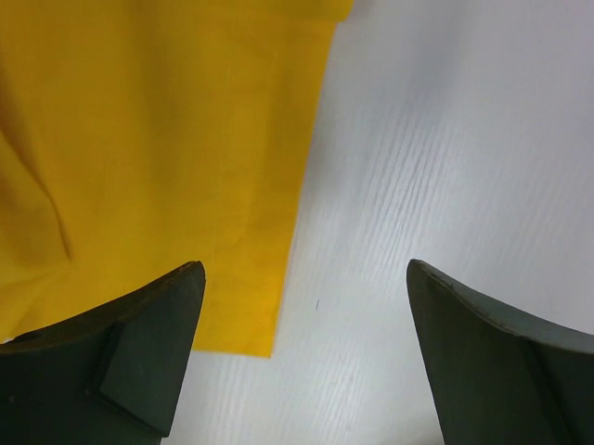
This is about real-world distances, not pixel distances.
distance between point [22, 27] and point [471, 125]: 8.0 in
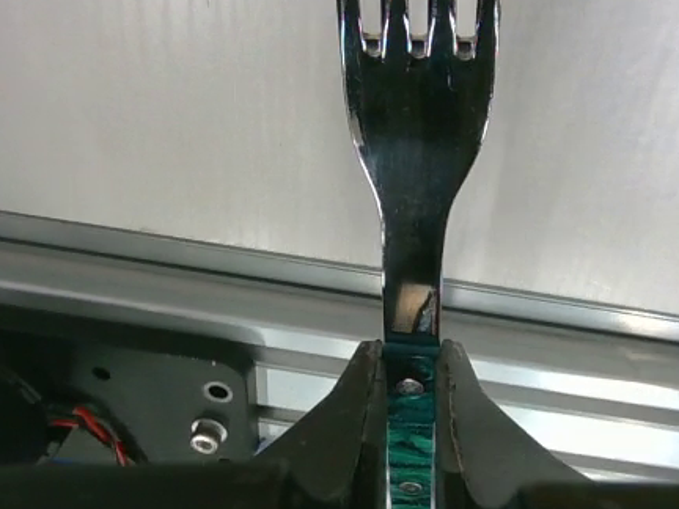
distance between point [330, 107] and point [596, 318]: 4.0 in
